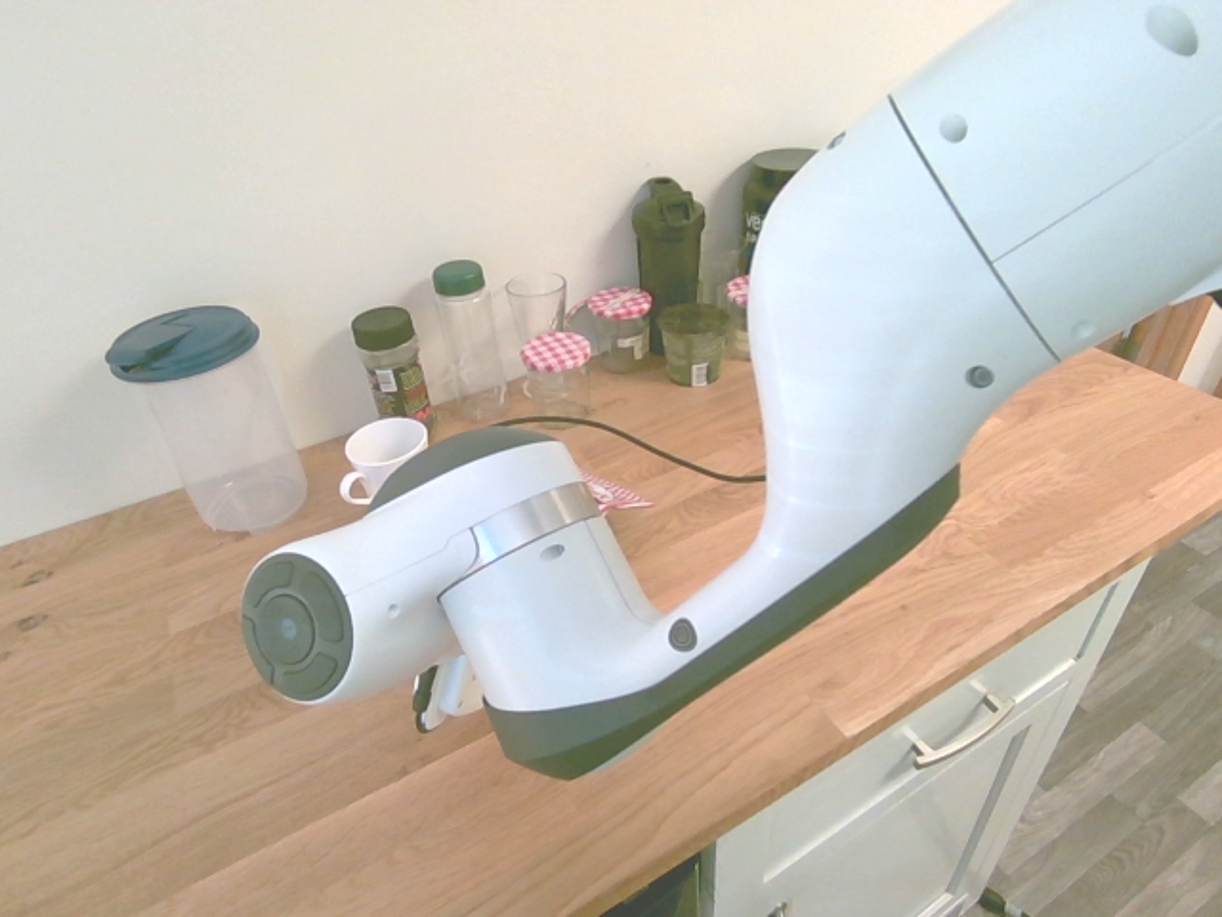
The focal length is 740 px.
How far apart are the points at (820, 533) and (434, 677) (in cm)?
32.3
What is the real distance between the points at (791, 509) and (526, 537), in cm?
13.6
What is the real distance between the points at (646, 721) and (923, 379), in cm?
19.1
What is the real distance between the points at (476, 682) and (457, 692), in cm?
3.3
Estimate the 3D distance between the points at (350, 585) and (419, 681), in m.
0.205
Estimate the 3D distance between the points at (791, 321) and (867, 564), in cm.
9.0
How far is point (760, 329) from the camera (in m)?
0.252
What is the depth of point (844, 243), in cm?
22.4
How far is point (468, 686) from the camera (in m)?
0.526
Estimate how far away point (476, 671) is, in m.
0.538
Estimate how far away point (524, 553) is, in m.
0.350
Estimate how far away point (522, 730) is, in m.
0.349
